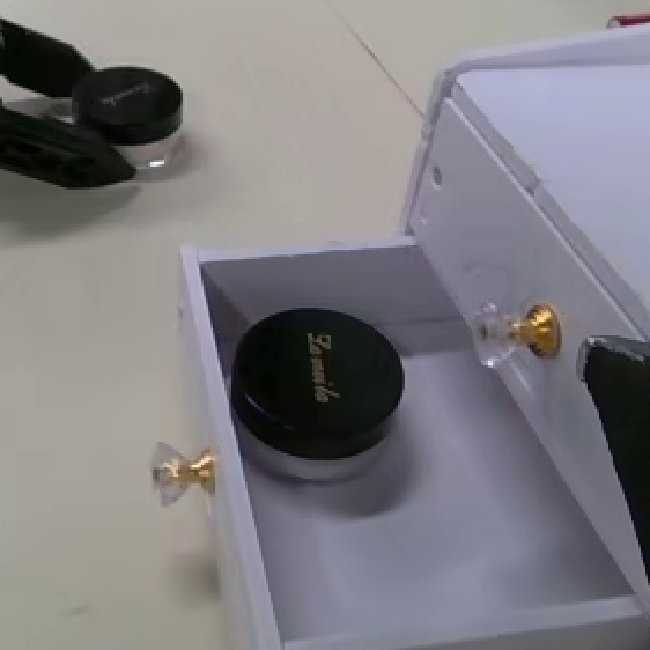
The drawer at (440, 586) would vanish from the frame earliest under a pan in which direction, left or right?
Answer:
left
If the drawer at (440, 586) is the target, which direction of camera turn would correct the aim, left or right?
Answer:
right
